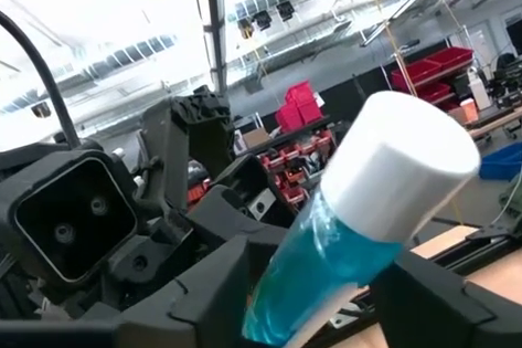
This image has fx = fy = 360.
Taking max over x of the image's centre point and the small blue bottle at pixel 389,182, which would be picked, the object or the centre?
The object
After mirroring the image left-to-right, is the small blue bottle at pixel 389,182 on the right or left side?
Left
